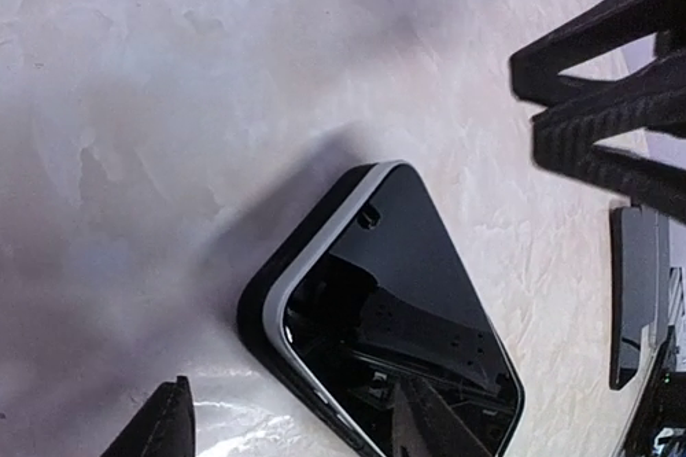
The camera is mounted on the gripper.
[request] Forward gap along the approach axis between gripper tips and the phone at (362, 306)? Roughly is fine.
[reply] approximately 4 cm
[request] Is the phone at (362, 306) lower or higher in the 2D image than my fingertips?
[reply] higher
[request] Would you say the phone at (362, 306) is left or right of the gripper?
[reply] right
